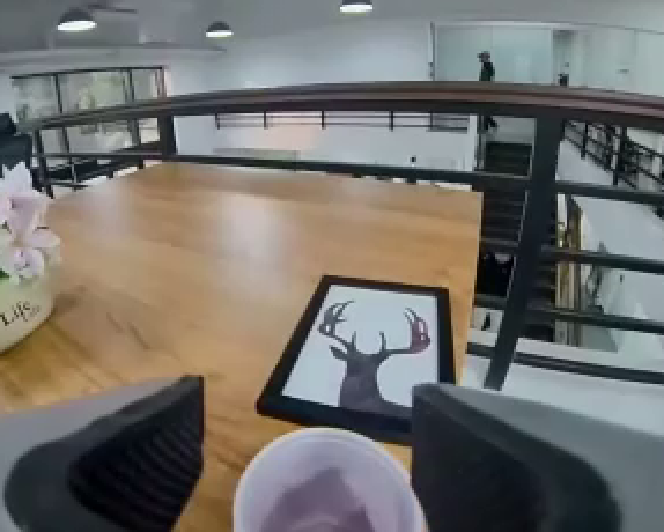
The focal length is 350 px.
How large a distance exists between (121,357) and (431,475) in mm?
328

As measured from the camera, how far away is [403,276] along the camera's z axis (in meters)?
0.457

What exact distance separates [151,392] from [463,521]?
0.281ft

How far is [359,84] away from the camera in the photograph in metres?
0.857

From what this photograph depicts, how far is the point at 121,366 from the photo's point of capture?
307mm

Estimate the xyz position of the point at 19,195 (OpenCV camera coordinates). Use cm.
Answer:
(-30.7, -6.0, 26.4)

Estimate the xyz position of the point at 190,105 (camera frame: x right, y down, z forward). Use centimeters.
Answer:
(-48.5, -54.9, 106.4)

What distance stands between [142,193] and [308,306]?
0.642 meters

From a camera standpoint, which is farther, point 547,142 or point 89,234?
point 547,142

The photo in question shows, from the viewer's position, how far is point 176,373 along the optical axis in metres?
0.307

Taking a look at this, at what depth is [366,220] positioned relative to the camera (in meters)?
0.620

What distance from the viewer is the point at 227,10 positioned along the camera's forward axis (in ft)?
16.549

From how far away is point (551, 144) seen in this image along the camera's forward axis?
73.4 cm

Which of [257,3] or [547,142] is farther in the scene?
[257,3]

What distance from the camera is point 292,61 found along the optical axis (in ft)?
18.663

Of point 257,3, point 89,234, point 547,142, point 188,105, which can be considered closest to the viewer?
point 89,234

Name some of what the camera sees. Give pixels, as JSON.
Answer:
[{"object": "cup", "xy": [325, 521]}]

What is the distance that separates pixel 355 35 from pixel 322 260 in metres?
6.135
